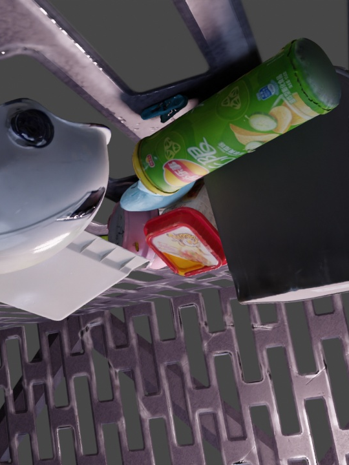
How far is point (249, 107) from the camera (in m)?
0.56
